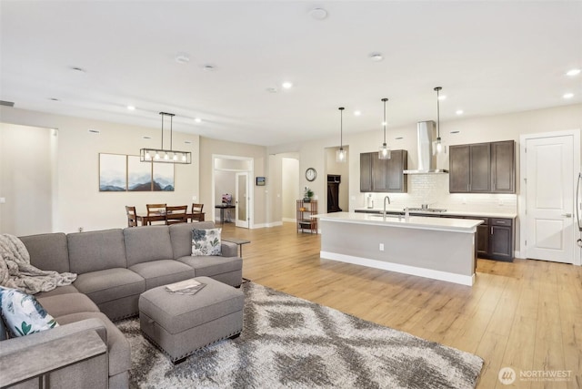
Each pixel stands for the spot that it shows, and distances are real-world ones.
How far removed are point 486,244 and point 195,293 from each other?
18.3 ft

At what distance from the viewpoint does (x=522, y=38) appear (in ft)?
9.68

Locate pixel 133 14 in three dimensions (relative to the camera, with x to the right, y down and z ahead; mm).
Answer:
(-1399, -1597, 2562)

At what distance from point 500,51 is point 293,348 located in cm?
381

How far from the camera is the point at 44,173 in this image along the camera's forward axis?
22.3ft

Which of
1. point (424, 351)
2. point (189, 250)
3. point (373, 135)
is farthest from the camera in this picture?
point (373, 135)

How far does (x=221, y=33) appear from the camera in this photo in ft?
9.45

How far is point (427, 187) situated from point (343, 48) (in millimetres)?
4795

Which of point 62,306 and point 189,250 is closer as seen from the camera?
point 62,306

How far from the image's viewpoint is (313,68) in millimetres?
3732

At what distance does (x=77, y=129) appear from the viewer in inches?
248

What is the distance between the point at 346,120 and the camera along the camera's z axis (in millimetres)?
6605

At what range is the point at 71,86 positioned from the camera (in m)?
4.38

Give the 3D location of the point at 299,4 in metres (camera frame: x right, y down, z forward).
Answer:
(0.07, -1.59, 2.41)

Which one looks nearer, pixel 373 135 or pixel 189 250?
pixel 189 250

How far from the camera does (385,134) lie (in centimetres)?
707

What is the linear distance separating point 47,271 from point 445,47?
4.77 meters

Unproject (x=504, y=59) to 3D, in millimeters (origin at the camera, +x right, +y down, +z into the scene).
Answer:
(2537, -1601, 3438)

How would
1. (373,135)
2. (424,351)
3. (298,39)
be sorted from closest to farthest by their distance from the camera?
(424,351) < (298,39) < (373,135)

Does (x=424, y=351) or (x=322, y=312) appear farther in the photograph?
(x=322, y=312)

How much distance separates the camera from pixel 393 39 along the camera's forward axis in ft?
9.78

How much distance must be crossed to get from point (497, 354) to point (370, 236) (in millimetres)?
2806

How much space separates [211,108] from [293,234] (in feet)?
15.1
